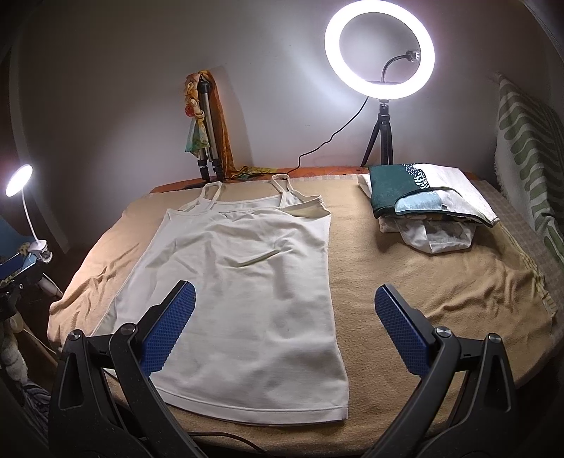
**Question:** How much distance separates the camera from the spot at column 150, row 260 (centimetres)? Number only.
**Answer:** 35.6

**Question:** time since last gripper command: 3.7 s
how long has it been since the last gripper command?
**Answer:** 3.7 seconds

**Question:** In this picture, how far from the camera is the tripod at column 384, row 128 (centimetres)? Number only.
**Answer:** 48.3

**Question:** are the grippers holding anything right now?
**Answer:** no, both grippers are open and empty.

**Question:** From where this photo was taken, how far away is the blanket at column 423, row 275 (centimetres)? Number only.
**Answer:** 27.3

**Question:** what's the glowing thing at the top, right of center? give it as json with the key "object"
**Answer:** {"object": "ring light"}

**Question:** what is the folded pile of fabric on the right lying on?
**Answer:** the folded pile is lying on a tan cloth.

